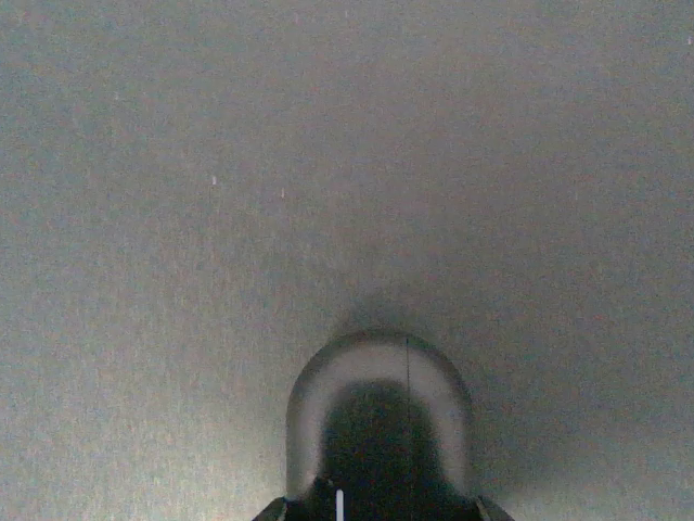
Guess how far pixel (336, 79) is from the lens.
About 4.6 inches from the camera.
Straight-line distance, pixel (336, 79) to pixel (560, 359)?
Around 3.4 inches.
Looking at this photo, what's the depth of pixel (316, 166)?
4.6 inches.
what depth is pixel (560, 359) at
About 4.3 inches from the camera.
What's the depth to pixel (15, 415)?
4.7 inches.
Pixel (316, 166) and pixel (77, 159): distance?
Straight line: 2.4 inches.
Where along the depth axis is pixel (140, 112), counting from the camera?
Maybe 4.8 inches.
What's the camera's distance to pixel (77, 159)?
Roughly 4.8 inches from the viewpoint.
